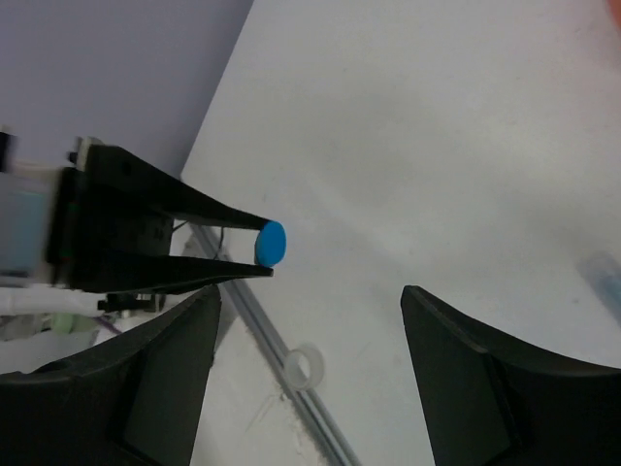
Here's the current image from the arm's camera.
The blue cap at pixel (271, 244) is at a depth of 25.2cm.
Looking at the surface at (345, 353) and the surface at (68, 115), the camera sits closer to the surface at (345, 353).
The camera is separated from the surface at (76, 373) by 6.8cm.
The distance from the camera to the surface at (342, 362) is 42.9cm.
From the viewpoint of this photo, the surface at (199, 390) is 12.2cm away.
